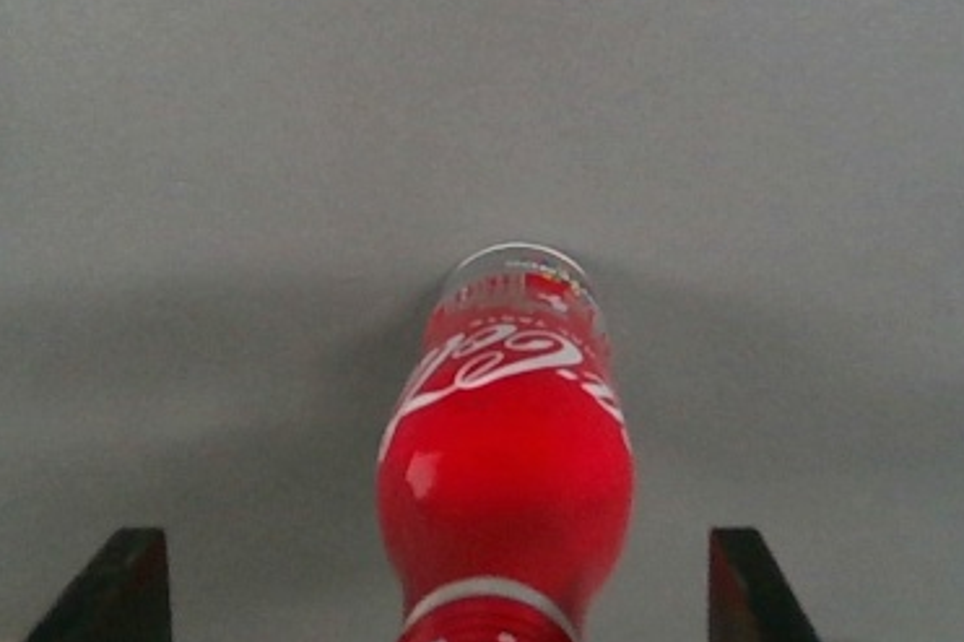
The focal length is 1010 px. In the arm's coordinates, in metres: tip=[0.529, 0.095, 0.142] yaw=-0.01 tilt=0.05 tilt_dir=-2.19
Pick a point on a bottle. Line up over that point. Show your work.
Bottle: pixel (507, 482)
Where the gripper would land: (427, 553)
Gap right in the image ≈ 0.013 m
Gap up in the image ≈ 0.008 m
Image right, in the arm's axes = (cos(yaw), sin(yaw)) = (cos(-0.01), sin(-0.01)) = (1.000, -0.010)
Image up, in the arm's axes = (-sin(yaw), cos(yaw)) = (0.010, 1.000)
Move = gap right × image right + gap up × image up = 0.013 × (1.000, -0.010) + 0.008 × (0.010, 1.000) = (0.013, 0.008) m
Goal = tip + move = (0.529, 0.095) + (0.013, 0.008) = (0.542, 0.103) m
Distance to move = √(0.013² + 0.008²) = 0.015 m
Lined up before moving (within 0.02 m)? 0.015 < 0.02, so yes
